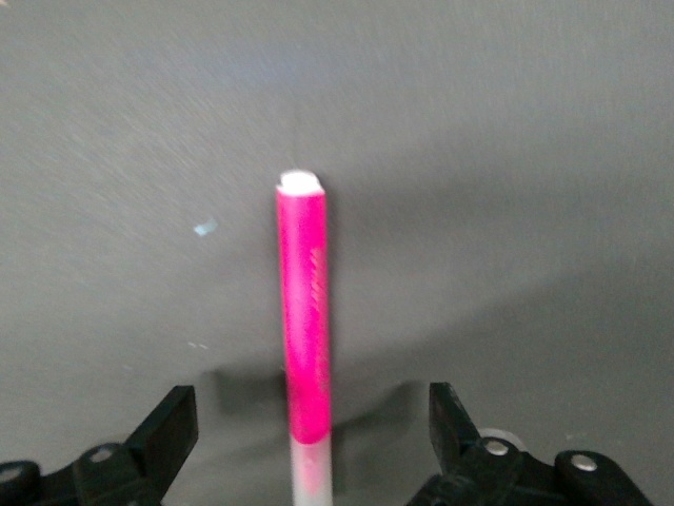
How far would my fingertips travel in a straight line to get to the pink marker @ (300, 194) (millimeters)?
88 millimeters

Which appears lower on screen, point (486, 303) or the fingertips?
the fingertips

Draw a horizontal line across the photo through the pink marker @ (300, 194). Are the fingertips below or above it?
below

